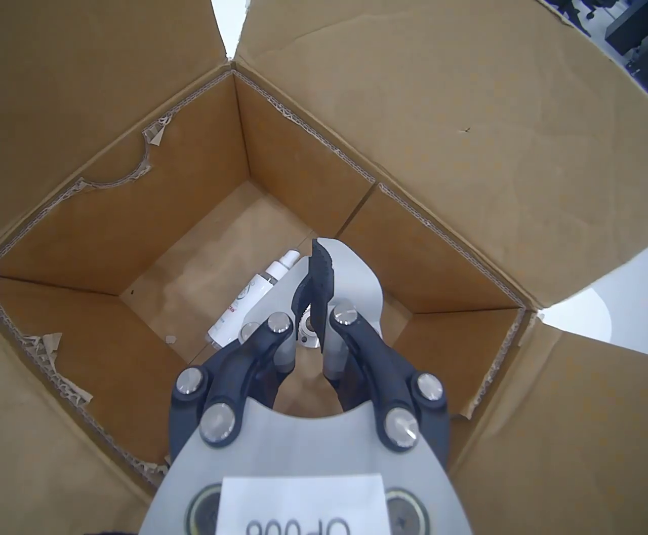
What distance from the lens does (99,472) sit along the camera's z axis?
0.361ft

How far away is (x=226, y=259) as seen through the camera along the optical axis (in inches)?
11.99

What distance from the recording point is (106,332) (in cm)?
19.9

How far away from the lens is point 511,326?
0.553ft

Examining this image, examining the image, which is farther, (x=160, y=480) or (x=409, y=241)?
(x=409, y=241)

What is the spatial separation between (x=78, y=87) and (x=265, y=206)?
217 millimetres

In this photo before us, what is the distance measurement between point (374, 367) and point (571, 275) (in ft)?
0.57

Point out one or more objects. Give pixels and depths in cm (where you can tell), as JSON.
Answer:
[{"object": "open brown cardboard box", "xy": [304, 152], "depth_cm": 21.0}, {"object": "small white spray bottle", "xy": [253, 298]}]

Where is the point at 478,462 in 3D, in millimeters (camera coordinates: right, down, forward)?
(96, 118, 131)

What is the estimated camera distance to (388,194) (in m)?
0.18

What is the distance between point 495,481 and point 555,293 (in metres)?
0.12

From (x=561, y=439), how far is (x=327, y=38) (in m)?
0.27

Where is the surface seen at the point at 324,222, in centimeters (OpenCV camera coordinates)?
(1.1, -4.4, 29.1)

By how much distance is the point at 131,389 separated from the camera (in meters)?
0.17

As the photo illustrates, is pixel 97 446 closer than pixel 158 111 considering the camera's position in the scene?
Yes

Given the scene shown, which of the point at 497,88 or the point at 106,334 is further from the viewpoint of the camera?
the point at 106,334

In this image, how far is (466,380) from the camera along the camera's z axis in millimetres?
170

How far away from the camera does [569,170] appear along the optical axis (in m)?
0.13
